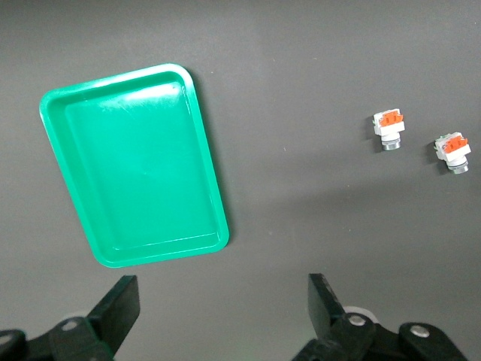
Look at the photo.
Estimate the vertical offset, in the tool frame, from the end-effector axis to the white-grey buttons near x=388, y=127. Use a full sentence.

In the gripper frame, the vertical correction needed to align with the white-grey buttons near x=388, y=127 is 0.125 meters up.

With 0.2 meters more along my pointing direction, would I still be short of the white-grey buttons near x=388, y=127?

yes

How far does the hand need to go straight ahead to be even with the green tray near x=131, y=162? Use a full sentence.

The forward offset of the green tray near x=131, y=162 from the gripper's fingertips along the gripper's axis is 0.364 meters.

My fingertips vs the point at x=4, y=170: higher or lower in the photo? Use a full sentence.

In the photo, the fingertips appear lower than the point at x=4, y=170.

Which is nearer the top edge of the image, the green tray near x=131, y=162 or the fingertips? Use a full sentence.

The green tray near x=131, y=162 is nearer the top of the image than the fingertips.

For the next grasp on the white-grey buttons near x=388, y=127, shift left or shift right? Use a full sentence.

Relative to my fingers, the white-grey buttons near x=388, y=127 is on my right.

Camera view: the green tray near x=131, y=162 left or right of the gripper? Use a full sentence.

To line up with the green tray near x=131, y=162, the gripper must shift left.

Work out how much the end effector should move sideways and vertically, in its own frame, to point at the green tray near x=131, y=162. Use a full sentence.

Aligning the claw with the green tray near x=131, y=162 in the gripper frame takes 0.189 meters left and 0.069 meters up.

